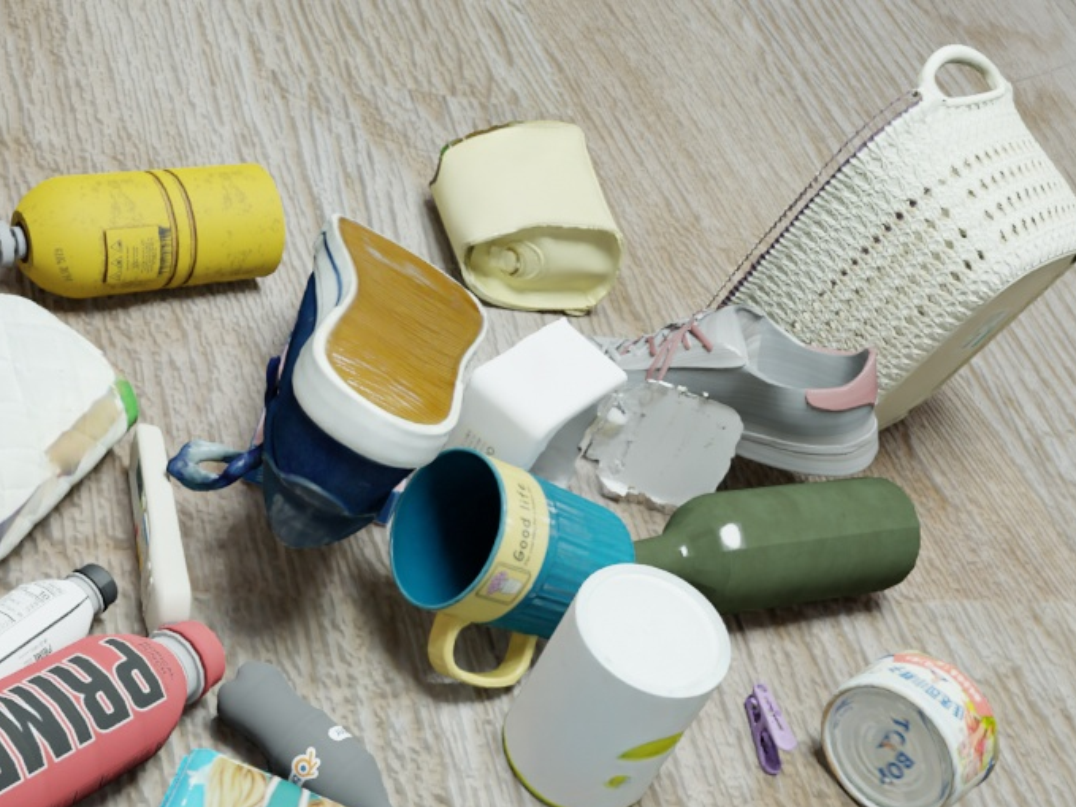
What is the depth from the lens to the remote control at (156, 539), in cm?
73.6
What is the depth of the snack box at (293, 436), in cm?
84.9
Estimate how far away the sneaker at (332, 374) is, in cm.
77.8
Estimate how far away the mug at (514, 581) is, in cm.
75.6
